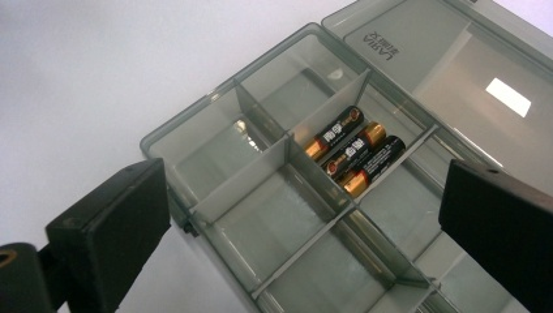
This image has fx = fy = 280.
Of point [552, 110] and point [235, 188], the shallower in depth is point [235, 188].
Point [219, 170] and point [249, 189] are 26 mm apart.
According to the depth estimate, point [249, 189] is 176 mm from the camera.
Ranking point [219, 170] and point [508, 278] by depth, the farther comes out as point [219, 170].
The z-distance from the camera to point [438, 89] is 205 mm.
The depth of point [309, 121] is 159 mm.
